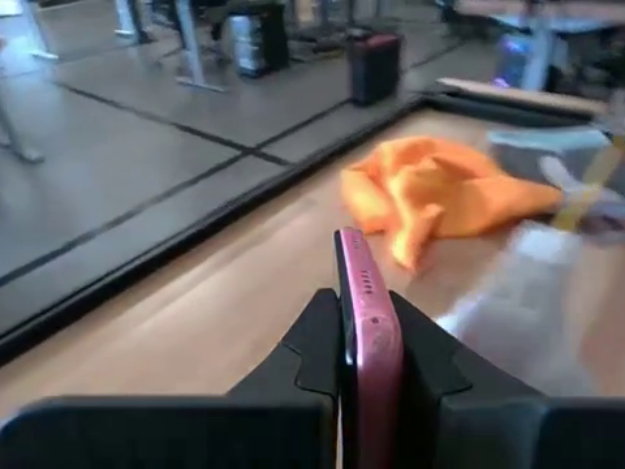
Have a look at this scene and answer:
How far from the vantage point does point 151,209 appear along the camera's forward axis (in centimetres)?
227.4

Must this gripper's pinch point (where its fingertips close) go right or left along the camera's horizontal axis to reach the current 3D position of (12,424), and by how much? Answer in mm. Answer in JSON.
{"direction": "left", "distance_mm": 36}

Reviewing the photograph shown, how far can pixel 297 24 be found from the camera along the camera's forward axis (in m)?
5.015

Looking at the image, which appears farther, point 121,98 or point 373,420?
point 121,98

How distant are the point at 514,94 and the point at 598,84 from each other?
2516 millimetres

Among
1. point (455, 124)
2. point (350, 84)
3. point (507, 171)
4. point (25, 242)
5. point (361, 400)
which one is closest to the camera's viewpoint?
point (361, 400)

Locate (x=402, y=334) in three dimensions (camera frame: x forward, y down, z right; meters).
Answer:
(0.080, 0.019, 0.017)

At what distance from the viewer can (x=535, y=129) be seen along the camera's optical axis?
0.700m

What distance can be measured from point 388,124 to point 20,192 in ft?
8.527

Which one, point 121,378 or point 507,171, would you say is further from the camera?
point 507,171

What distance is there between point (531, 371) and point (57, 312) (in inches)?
17.42

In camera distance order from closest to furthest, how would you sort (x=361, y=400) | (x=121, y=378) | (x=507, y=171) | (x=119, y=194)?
1. (x=361, y=400)
2. (x=121, y=378)
3. (x=507, y=171)
4. (x=119, y=194)

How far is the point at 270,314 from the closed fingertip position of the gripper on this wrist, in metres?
0.317

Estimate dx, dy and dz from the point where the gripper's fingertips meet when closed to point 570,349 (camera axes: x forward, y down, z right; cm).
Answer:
(24.3, 7.8, 20.8)

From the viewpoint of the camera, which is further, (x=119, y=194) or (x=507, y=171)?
(x=119, y=194)

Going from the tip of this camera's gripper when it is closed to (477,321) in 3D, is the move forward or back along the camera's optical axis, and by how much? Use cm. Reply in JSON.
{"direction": "forward", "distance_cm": 27.6}

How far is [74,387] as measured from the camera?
36.7cm

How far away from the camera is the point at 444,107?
81.1 centimetres

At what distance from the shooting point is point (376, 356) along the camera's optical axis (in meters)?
0.073

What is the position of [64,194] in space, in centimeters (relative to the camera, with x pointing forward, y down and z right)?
(246.2, -23.3, -145.5)

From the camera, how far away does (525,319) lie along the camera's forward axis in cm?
38.3

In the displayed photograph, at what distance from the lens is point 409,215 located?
445 mm

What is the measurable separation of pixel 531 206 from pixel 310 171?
0.992 ft

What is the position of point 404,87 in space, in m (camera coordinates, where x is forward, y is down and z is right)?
(3.454, -1.200, 0.751)

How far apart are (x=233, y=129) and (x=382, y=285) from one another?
10.452 feet

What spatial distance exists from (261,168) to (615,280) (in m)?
2.288

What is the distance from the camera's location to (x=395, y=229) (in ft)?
1.569
